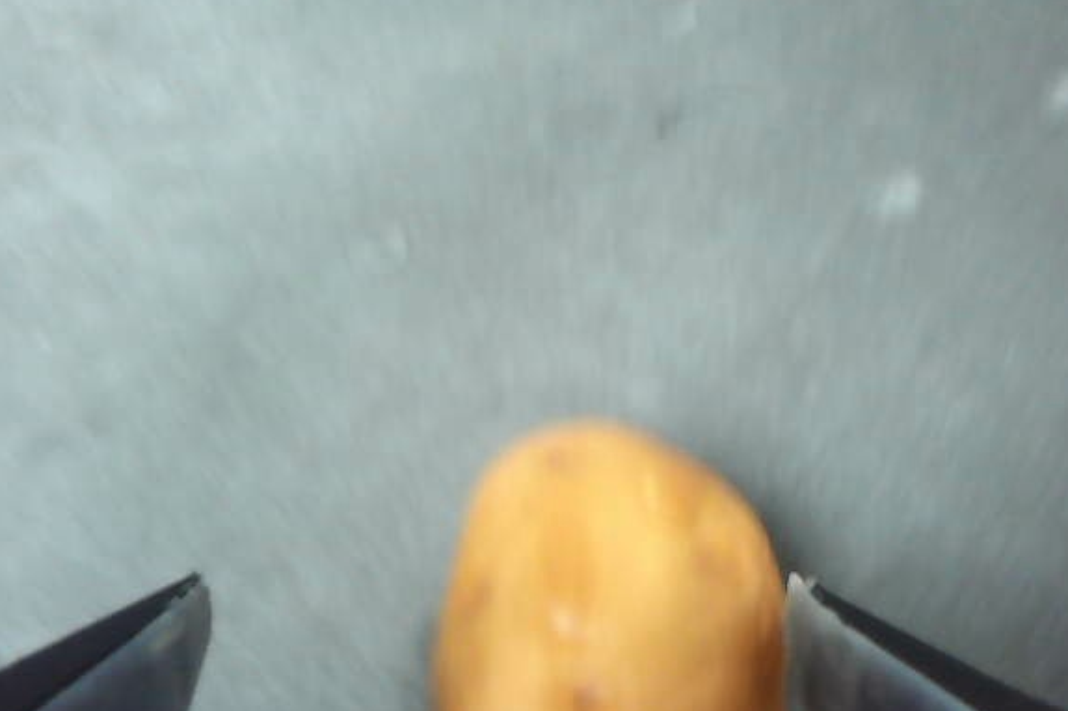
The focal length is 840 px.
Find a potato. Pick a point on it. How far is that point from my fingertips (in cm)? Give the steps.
Where the fingertips would meet: at (520, 636), depth ≈ 12.3 cm
Potato: at (607, 665), depth ≈ 12.7 cm
Forward = object depth - fingertip depth = 12.7 - 12.3 = 0.4 cm
Right of the fingertips ≈ 1.3 cm
Down from the fingertips ≈ 0.5 cm
Total distance = √(forward² + right² + down²) = √(0.4² + 1.3² + 0.5²) = 1.4 cm
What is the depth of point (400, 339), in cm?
24.0
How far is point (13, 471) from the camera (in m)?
0.231
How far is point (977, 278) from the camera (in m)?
0.227
